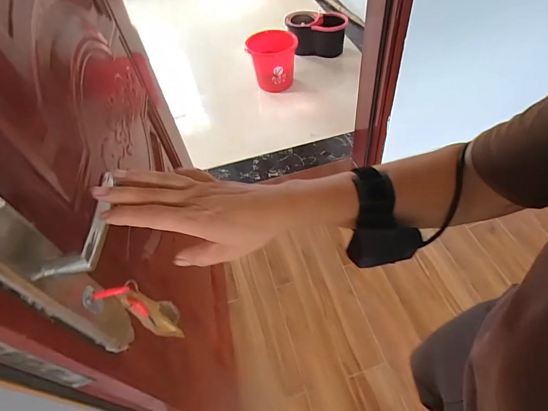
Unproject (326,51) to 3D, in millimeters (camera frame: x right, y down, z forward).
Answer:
(421, -1213, 2663)

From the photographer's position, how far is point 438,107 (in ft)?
4.967

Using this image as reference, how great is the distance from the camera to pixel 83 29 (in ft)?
2.068

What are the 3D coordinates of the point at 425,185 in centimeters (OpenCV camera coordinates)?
(15.4, -2.0, 33.7)

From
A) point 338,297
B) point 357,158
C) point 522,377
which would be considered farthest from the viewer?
point 357,158

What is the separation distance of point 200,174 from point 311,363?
1103mm

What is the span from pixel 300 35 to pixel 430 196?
2.554 m

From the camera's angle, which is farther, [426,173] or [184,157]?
[184,157]

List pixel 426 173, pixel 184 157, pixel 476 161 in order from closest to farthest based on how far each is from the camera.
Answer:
1. pixel 476 161
2. pixel 426 173
3. pixel 184 157

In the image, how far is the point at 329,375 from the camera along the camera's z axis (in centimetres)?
120.0

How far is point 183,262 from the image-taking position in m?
0.330

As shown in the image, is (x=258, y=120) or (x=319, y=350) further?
(x=258, y=120)

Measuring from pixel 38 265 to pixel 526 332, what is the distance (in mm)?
410

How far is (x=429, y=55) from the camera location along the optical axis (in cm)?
134.5

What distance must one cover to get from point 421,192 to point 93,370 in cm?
40.9

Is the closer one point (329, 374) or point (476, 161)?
point (476, 161)

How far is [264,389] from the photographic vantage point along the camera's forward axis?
117.0 cm

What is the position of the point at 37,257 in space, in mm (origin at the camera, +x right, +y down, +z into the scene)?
(-208, 47, 318)

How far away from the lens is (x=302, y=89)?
268.7cm

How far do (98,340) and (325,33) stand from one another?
2662 millimetres

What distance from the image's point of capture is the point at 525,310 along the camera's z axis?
0.816 ft

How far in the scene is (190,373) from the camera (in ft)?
2.772

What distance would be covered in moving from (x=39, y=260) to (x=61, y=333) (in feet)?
0.263
